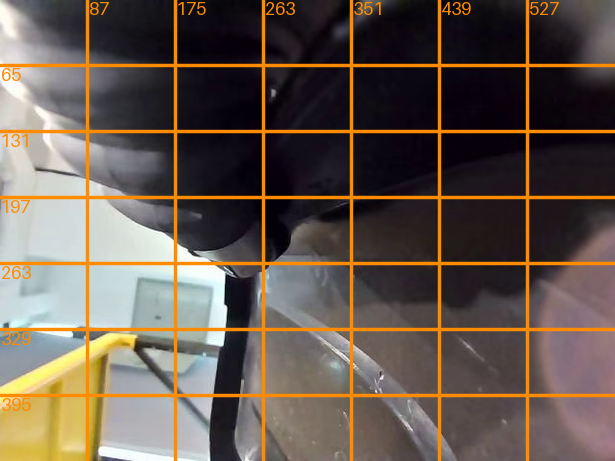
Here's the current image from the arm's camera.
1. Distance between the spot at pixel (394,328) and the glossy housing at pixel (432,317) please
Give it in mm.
Somewhere around 10 mm.
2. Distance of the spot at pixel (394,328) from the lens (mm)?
Estimated at 75 mm.
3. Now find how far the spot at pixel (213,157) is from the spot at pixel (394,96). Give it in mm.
Just about 45 mm.
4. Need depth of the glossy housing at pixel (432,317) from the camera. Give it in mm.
Approximately 70 mm.
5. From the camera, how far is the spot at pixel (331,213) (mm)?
Estimated at 84 mm.
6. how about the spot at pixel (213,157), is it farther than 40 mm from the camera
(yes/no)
Yes
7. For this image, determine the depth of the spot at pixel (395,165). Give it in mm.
The depth is 71 mm.
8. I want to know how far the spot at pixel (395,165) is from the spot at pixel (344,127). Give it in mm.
They're about 16 mm apart.
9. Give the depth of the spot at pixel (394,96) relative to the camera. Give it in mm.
The spot at pixel (394,96) sits about 69 mm away.
